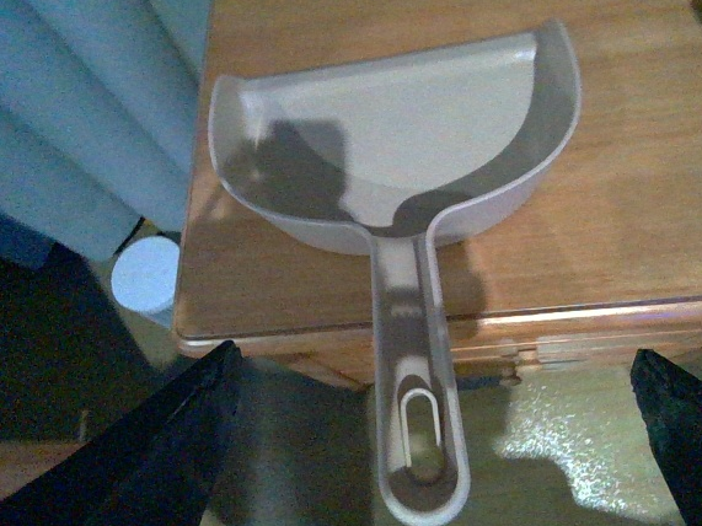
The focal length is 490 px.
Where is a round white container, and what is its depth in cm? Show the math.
Location: (149, 280)
Opposite edges: (138, 314), (148, 236)
Size in pixels = sqrt((148 - 138)^2 + (314 - 236)^2) = 79 px
True size ≈ 11.4 cm
Distance from the camera = focal length * true size / size in pixels = 490 * 11.4 / 79 = 70.7 cm
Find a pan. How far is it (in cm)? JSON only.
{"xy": [394, 143], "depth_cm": 32.9}
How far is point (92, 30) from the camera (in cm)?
44.8
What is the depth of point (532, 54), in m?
0.34
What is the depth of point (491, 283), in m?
0.28
